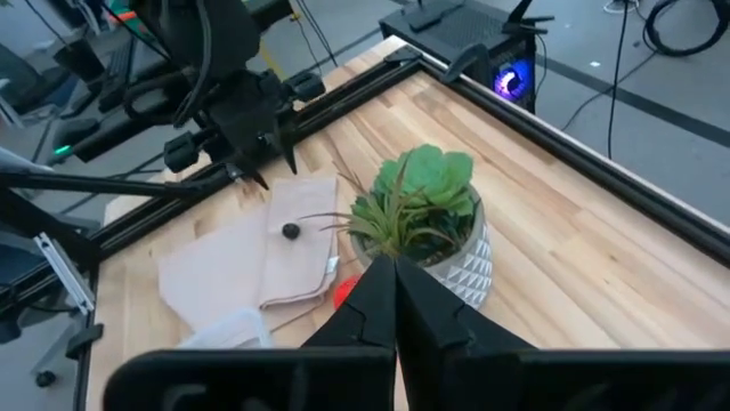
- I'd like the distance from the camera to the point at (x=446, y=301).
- ~7.6cm
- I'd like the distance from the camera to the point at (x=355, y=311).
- ~7.2cm
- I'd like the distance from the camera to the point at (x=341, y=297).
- ~41.9cm
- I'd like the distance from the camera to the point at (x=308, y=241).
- ~54.1cm
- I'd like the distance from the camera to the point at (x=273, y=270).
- ~52.6cm
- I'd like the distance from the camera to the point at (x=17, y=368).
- ~189.7cm
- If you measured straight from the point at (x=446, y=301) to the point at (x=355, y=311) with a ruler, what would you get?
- ~1.9cm
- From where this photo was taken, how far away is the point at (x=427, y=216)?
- ~32.3cm
